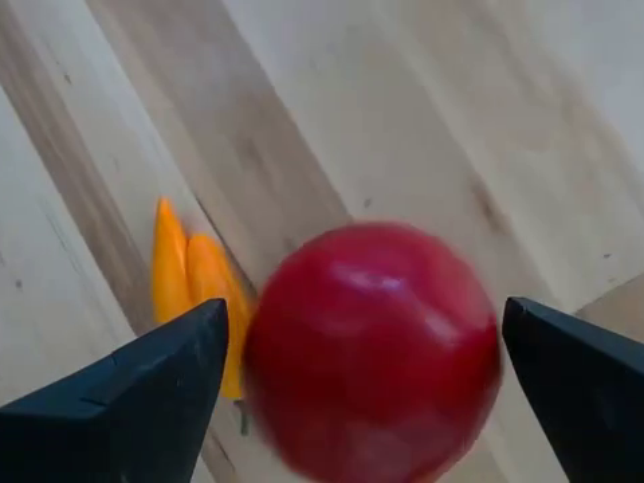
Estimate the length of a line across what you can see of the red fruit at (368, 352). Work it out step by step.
True size ≈ 6.1 cm
Opposite edges: (244, 352), (499, 352)
Apparent size = 499 − 244 = 255 px
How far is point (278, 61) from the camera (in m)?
0.151
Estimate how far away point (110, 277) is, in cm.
15.6
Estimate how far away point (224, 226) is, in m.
0.152
